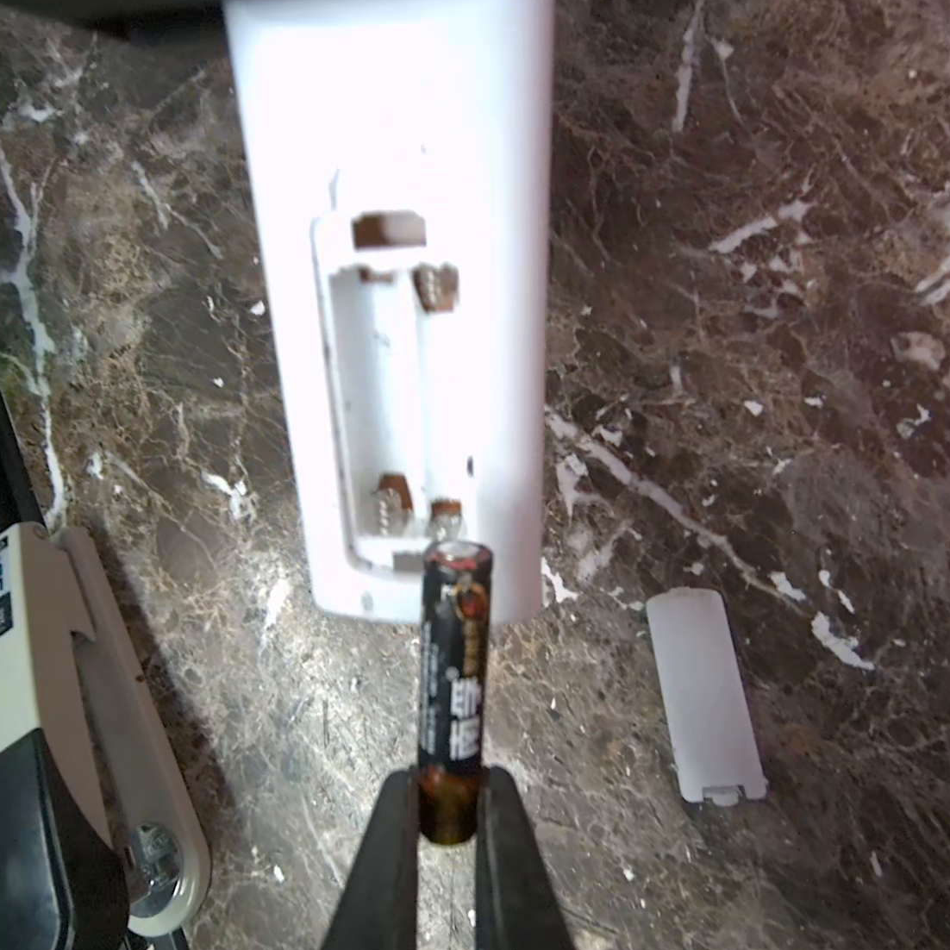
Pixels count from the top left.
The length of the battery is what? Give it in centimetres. 4.3 cm.
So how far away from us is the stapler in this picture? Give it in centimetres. 19.6 cm.
